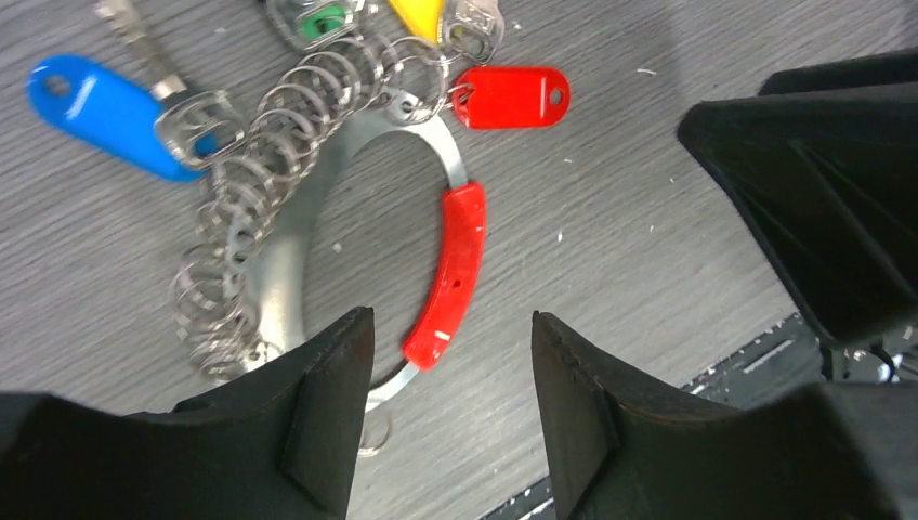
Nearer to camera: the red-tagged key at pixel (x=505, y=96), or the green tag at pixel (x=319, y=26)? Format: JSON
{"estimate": "green tag"}
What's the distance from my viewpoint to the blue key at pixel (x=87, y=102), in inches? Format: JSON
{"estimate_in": 5}
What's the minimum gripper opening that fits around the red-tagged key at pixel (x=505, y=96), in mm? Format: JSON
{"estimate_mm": 21}
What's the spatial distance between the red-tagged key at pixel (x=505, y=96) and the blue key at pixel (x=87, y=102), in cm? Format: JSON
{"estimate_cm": 13}
